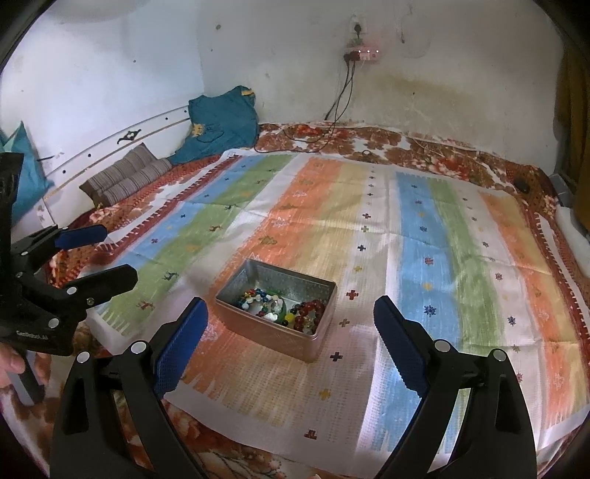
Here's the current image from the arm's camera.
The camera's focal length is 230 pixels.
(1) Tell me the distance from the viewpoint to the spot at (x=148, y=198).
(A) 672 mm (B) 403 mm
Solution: (A) 672 mm
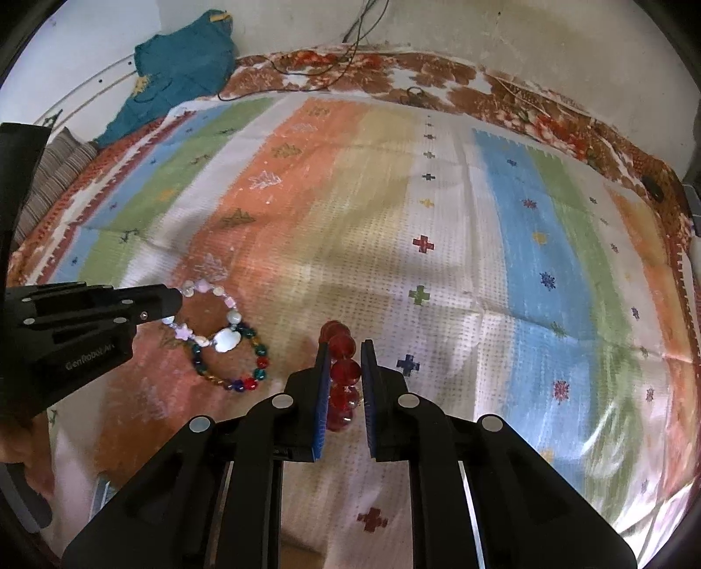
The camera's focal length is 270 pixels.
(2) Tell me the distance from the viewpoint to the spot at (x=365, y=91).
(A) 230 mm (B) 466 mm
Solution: (B) 466 mm
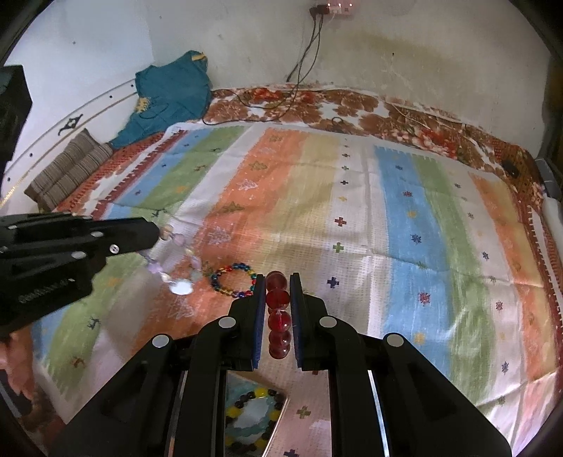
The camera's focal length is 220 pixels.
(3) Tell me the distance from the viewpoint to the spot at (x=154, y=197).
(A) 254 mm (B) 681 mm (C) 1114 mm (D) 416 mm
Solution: (D) 416 mm
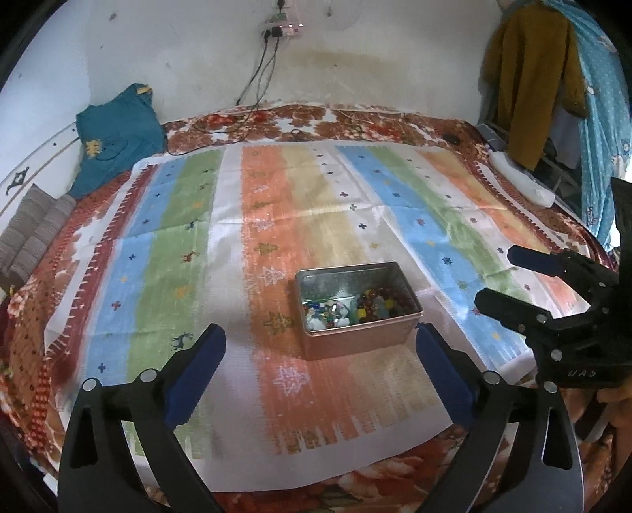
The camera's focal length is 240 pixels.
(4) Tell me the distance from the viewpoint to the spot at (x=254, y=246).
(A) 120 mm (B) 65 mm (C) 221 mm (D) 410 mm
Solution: (D) 410 mm
